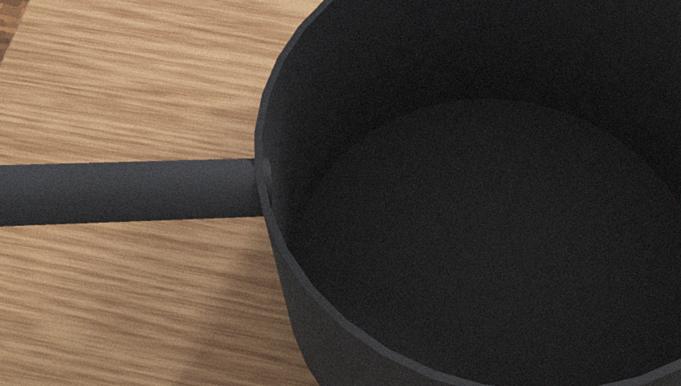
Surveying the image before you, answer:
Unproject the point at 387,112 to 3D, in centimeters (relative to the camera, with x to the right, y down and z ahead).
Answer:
(2.3, -3.9, 52.6)

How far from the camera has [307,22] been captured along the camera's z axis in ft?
1.398

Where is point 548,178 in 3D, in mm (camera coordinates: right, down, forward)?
(100, -7, 516)

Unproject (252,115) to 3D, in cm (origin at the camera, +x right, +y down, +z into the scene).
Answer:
(-4.4, -3.9, 54.5)

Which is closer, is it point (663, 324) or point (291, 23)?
point (663, 324)

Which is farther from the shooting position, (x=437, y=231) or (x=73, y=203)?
(x=437, y=231)

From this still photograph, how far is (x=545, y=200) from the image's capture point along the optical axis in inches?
20.06

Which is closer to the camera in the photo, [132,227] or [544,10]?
[544,10]

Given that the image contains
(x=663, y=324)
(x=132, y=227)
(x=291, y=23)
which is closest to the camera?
(x=663, y=324)

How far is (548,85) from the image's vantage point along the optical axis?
522mm

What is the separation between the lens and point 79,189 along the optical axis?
0.379 metres

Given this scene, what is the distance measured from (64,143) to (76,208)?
0.552 feet

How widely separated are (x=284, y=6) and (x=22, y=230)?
18.1 centimetres

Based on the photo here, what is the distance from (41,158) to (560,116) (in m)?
0.259

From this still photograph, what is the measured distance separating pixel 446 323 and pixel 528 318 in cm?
3.6

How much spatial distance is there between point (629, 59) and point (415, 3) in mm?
99

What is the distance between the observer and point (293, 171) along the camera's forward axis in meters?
0.473

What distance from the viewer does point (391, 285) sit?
1.608ft

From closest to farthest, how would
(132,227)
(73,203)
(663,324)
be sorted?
1. (73,203)
2. (663,324)
3. (132,227)

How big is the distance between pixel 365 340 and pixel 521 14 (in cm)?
19.3

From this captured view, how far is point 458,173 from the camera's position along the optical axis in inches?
20.41

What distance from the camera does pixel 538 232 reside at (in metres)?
0.501

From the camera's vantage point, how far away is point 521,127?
0.530 metres
